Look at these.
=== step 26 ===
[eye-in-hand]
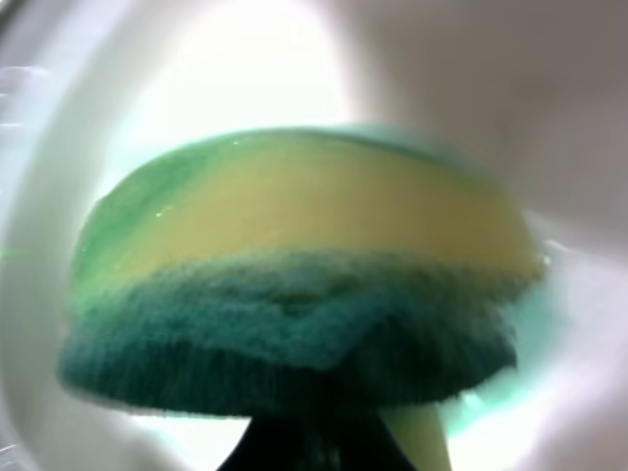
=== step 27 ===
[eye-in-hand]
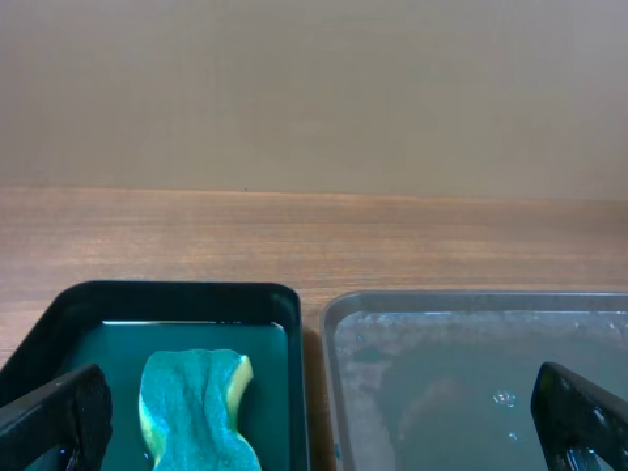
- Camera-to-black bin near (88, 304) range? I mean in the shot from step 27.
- Looks like 34.2cm.
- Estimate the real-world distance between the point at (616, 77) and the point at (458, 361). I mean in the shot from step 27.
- Close to 49.0cm.
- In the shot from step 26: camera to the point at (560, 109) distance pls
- Somewhere near 7.6cm.
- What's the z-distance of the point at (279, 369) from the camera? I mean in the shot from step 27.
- Roughly 32.2cm from the viewpoint.
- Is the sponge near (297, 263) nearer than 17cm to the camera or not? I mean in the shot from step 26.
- Yes.
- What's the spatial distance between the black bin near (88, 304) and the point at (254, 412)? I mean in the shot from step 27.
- Looks like 16.4cm.
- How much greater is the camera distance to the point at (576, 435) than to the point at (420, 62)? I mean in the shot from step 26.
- Roughly 7.7cm.
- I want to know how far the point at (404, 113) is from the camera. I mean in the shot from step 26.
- About 7.4cm.
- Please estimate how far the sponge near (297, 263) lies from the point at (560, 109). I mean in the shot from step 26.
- My estimate is 5.5cm.
